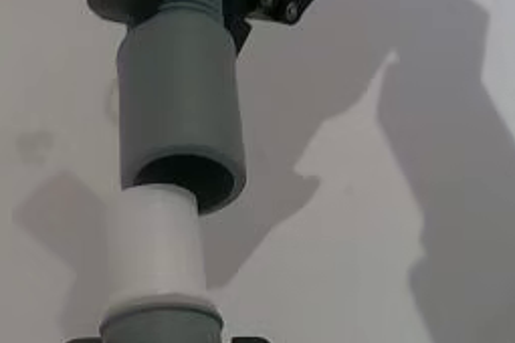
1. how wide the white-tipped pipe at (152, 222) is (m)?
Somewhere near 0.021 meters.
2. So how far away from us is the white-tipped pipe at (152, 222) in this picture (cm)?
The depth is 17.7 centimeters.
